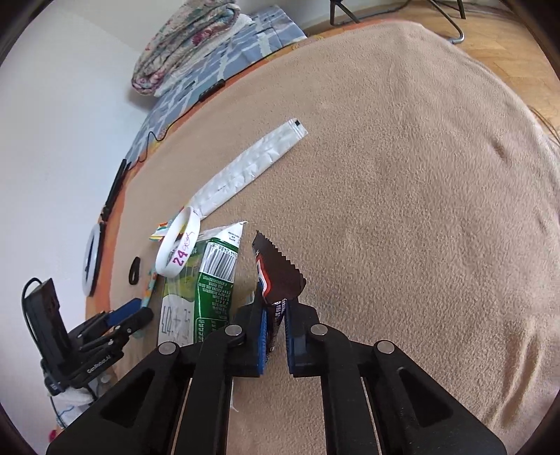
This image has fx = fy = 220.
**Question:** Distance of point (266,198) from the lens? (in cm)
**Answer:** 17.5

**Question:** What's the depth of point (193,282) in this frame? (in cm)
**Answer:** 14.0

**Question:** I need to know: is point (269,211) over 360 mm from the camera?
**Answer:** Nope.

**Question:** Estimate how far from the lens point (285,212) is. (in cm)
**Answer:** 16.1

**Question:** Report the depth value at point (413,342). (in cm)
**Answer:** 8.9

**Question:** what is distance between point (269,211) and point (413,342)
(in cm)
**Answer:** 13.7

